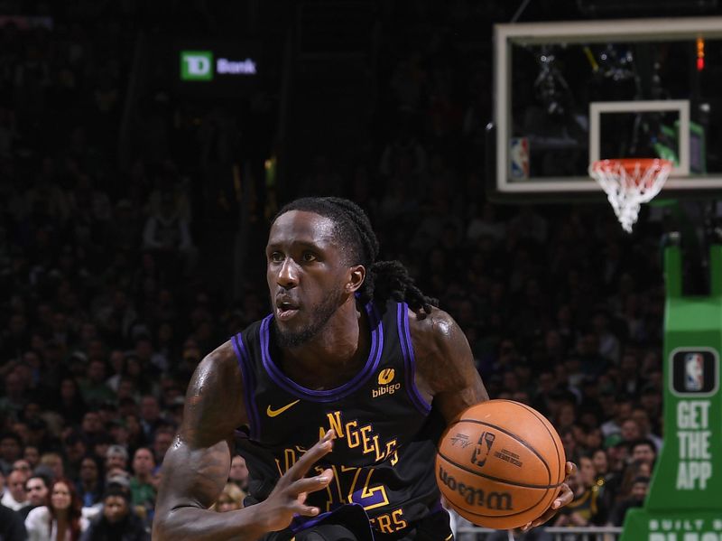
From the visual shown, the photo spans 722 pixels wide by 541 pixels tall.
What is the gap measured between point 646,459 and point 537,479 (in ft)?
31.5

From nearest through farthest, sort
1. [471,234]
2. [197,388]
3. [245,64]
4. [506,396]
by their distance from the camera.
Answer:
[197,388] → [506,396] → [471,234] → [245,64]

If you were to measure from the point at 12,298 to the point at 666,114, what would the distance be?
9974mm

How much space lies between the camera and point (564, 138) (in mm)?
14739

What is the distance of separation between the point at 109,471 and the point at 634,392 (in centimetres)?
439

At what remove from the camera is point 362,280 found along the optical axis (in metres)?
7.28

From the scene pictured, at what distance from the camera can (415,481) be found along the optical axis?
290 inches

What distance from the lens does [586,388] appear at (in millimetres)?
18831

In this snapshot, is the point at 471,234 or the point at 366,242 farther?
the point at 471,234

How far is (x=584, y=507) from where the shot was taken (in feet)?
53.6

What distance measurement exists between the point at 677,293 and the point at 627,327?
4.98 meters

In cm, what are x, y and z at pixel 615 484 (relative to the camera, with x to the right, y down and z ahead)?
(178, 150, 1664)

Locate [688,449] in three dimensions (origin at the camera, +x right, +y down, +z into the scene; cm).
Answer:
(207, 113, 1501)

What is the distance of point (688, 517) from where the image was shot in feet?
49.1

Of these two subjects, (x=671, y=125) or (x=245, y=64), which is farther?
(x=245, y=64)

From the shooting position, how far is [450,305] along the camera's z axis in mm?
21048

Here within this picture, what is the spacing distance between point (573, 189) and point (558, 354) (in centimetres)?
620

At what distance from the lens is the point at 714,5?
46.3 feet

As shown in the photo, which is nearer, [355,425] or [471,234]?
[355,425]

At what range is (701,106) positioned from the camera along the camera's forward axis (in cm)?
1468

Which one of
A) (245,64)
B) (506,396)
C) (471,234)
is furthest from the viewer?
(245,64)

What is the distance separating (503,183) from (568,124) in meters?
1.21

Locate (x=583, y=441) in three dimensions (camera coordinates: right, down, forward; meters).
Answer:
(1.62, 1.24, 17.27)
